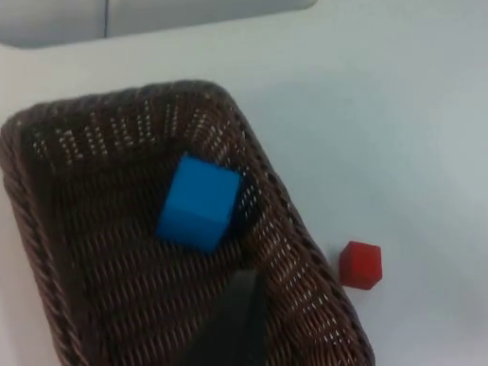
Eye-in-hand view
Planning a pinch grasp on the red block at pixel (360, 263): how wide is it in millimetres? 38
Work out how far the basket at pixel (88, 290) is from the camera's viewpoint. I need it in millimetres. 435
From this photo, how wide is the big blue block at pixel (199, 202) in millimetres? 51
